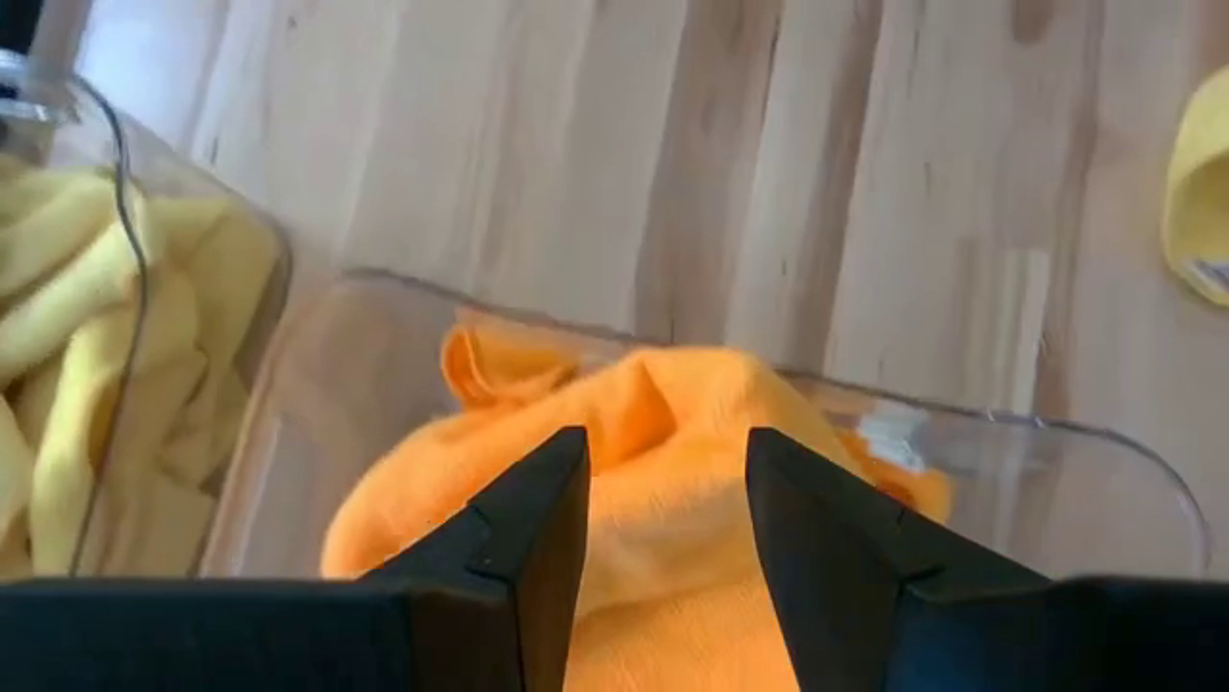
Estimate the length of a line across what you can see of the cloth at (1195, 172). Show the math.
True size ≈ 8.7 cm
Edge pixels: (1195, 93), (1195, 289)
Size in pixels = 289 - 93 = 196 px
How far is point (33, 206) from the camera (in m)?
0.202
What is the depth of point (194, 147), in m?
0.298
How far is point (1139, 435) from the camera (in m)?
0.260
